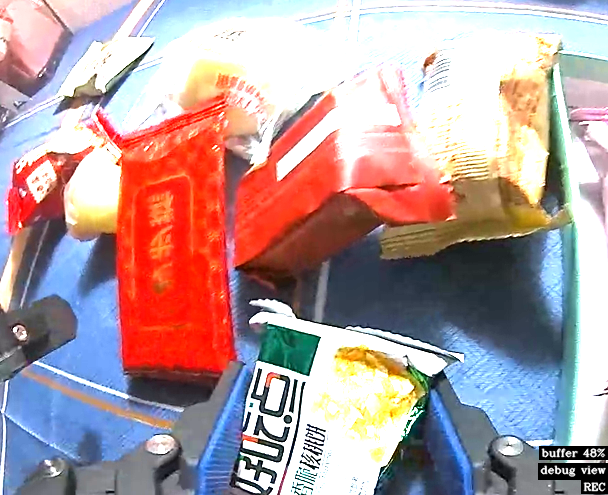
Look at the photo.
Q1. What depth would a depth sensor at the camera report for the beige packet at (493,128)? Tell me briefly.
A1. Estimated at 10.1cm.

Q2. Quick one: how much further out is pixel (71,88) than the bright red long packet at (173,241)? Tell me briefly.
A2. Pixel (71,88) is farther by 12.9cm.

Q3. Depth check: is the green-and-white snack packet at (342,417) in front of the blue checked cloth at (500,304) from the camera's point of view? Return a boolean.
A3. True

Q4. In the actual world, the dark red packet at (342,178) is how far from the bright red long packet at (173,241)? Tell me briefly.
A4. About 7.6cm apart.

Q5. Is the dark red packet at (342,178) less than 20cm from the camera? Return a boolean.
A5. True

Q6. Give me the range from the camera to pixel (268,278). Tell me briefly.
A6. Pixel (268,278) sits about 14.2cm away.

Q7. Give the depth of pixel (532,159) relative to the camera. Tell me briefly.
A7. It's about 11.1cm away.

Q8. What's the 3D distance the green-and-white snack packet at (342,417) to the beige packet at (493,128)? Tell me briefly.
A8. Around 9.4cm.

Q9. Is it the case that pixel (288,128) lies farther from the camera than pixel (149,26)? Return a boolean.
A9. False

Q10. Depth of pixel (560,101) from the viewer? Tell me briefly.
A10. Depth: 11.1cm.

